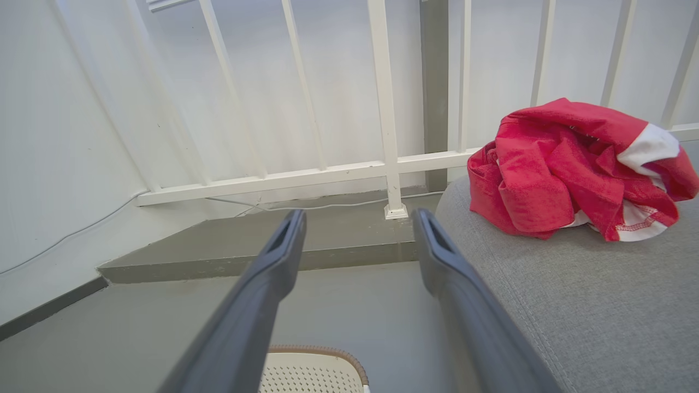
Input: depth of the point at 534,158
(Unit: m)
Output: Looking through the camera, the point at 534,158 is about 0.280 m away.
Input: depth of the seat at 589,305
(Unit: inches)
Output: The seat at 589,305 has a depth from the camera of 9.1 in.
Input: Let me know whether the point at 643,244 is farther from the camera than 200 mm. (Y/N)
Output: Y
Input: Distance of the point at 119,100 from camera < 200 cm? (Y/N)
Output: Y
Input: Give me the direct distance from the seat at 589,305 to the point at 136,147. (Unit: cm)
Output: The seat at 589,305 and the point at 136,147 are 111.6 cm apart.
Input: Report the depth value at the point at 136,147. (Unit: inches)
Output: From the viewpoint of this photo, the point at 136,147 is 33.2 in away.
